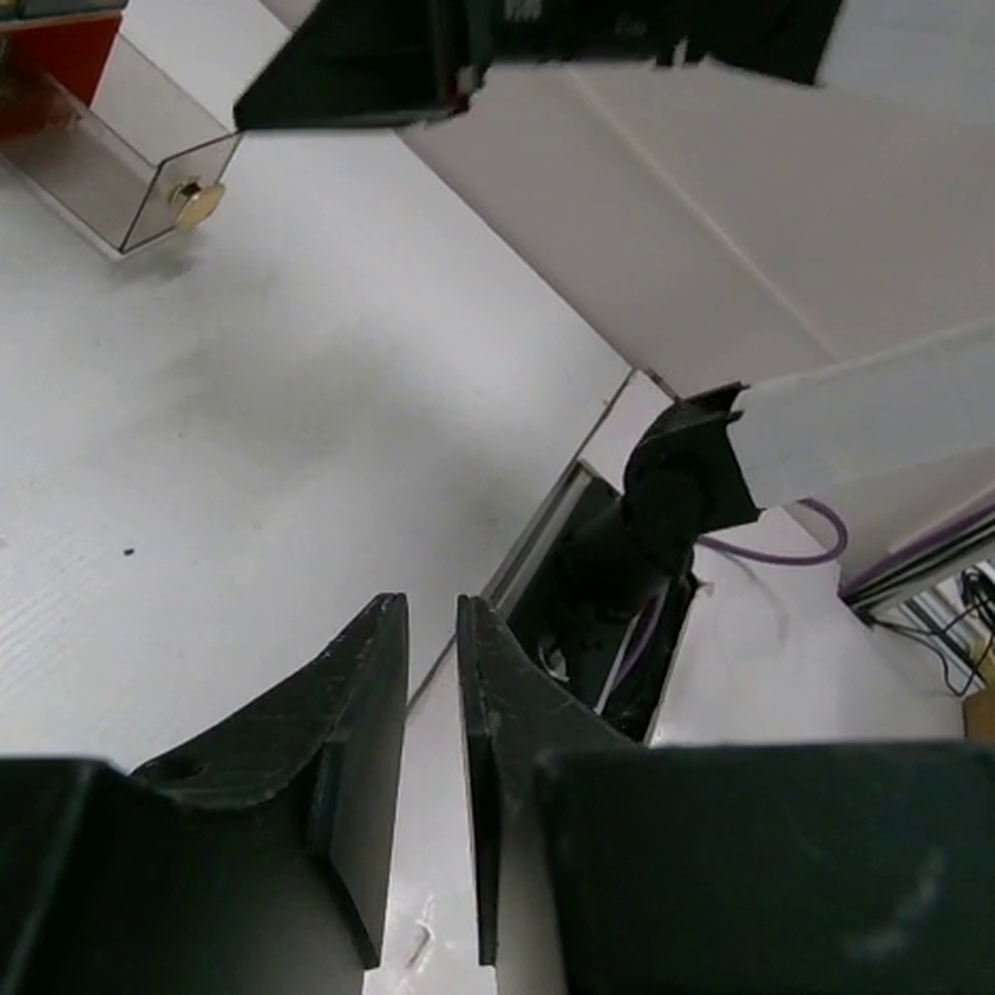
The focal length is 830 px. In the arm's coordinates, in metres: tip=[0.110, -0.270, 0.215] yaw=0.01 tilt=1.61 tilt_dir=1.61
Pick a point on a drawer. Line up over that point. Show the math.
Drawer: pixel (130, 159)
Going straight down, the gripper lands at: (92, 914)
Offset right in the image ≈ -0.100 m, ignoring height (the point only appears right of the landing spot because of the viewpoint)
Offset up in the image ≈ 0.377 m
Image right, in the arm's axes = (cos(yaw), sin(yaw)) = (cos(0.01), sin(0.01)) = (1.000, 0.010)
Image up, in the arm's axes = (-sin(yaw), cos(yaw)) = (-0.010, 1.000)
Move = offset right × image right + offset up × image up = -0.100 × (1.000, 0.010) + 0.377 × (-0.010, 1.000) = (-0.104, 0.376) m
Goal = tip + move = (0.110, -0.270) + (-0.104, 0.376) = (0.006, 0.106) m
Distance to move = √((-0.104)² + 0.376²) = 0.390 m
Already lined up (within 0.02 m)? 0.390 ≥ 0.02, so no
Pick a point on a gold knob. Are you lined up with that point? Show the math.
Gold knob: pixel (195, 202)
Going straight down, the gripper lands at: (92, 914)
Offset right in the image ≈ -0.060 m, ignoring height (the point only appears right of the landing spot because of the viewpoint)
Offset up in the image ≈ 0.359 m
Image right, in the arm's axes = (cos(yaw), sin(yaw)) = (cos(0.01), sin(0.01)) = (1.000, 0.010)
Image up, in the arm's axes = (-sin(yaw), cos(yaw)) = (-0.010, 1.000)
Move = offset right × image right + offset up × image up = -0.060 × (1.000, 0.010) + 0.359 × (-0.010, 1.000) = (-0.064, 0.358) m
Goal = tip + move = (0.110, -0.270) + (-0.064, 0.358) = (0.046, 0.088) m
Distance to move = √((-0.064)² + 0.358²) = 0.364 m
Lined up (within 0.02 m)? 0.364 ≥ 0.02, so no
